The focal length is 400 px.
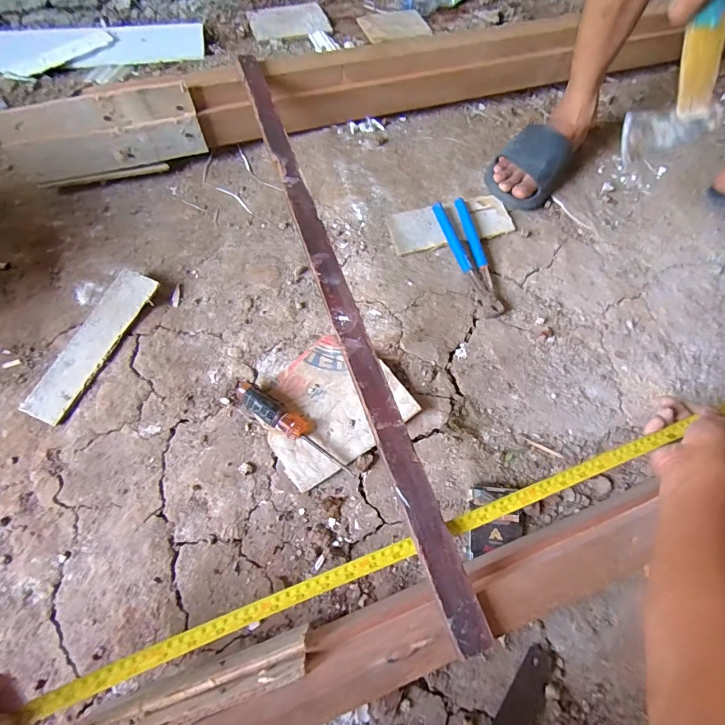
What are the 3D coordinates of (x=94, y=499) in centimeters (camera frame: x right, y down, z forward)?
(-34.4, 17.6, 50.8)

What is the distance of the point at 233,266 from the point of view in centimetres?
66.7

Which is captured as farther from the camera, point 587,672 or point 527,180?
point 527,180

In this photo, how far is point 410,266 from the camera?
0.678 m

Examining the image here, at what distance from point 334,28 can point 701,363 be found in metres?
1.070

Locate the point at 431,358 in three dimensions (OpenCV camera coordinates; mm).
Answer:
(105, -6, 607)

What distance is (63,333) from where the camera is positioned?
0.593 m

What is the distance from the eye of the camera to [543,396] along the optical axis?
0.608 metres

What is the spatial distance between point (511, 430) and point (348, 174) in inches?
21.19

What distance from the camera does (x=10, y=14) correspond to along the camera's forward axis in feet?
3.034

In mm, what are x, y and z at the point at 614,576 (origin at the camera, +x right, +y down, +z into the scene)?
(267, 227, 419)

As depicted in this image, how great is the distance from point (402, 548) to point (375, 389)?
170mm

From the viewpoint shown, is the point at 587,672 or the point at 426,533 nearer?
the point at 426,533

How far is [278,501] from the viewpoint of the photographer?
0.519 m

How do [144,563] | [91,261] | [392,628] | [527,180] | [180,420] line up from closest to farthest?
[392,628] → [144,563] → [180,420] → [91,261] → [527,180]

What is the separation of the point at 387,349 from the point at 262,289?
23.1 centimetres

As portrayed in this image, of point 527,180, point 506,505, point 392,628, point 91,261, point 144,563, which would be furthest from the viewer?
point 527,180

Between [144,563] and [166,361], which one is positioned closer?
[144,563]

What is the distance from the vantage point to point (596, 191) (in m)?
0.783

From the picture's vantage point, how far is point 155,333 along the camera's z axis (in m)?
0.601

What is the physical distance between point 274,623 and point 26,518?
1.114ft

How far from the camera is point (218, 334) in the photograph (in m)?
0.615

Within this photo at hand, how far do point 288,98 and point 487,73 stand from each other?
411 millimetres
